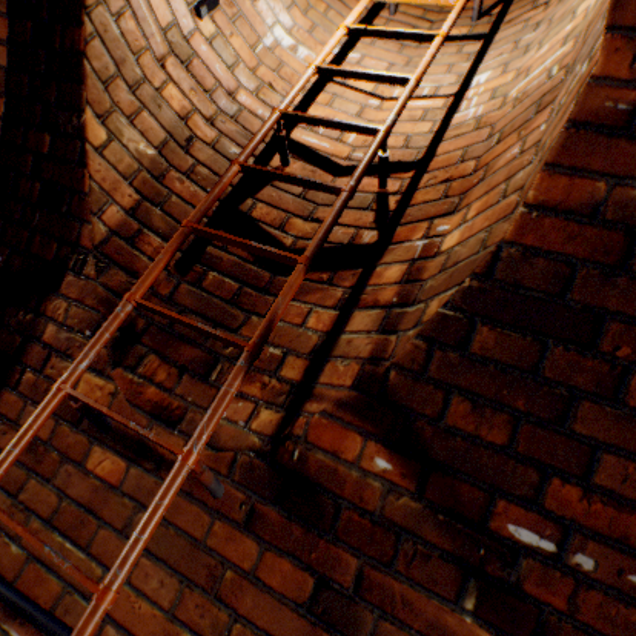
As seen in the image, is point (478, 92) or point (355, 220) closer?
point (355, 220)

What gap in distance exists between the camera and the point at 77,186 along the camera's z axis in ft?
5.34

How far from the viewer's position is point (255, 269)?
1.79 m

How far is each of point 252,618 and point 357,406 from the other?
595 mm

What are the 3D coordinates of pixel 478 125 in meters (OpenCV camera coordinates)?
(0.58, -0.72, 1.86)

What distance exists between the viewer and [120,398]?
5.00 feet

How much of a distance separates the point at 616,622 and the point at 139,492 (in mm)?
1182

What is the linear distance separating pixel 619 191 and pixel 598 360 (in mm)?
365

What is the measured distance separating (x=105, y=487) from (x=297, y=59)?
79.5 inches

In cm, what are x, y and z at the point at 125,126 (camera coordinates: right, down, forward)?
(-72, -72, 171)

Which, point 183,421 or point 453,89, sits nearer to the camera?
point 183,421

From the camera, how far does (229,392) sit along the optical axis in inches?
47.9

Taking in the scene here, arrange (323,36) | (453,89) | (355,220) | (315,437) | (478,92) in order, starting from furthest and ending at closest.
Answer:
(323,36), (453,89), (478,92), (355,220), (315,437)

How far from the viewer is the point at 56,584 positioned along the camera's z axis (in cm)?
138

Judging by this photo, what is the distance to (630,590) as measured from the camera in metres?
1.15

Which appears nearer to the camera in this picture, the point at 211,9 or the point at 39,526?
the point at 39,526

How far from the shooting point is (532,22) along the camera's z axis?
2166mm

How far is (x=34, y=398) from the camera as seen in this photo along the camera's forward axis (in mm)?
1598

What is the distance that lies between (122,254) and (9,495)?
867mm

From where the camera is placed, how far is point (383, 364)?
4.37ft

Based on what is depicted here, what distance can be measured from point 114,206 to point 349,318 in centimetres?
93

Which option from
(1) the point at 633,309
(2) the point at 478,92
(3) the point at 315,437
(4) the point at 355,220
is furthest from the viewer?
(2) the point at 478,92

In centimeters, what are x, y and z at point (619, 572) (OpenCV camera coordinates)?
(62, 52, 116)
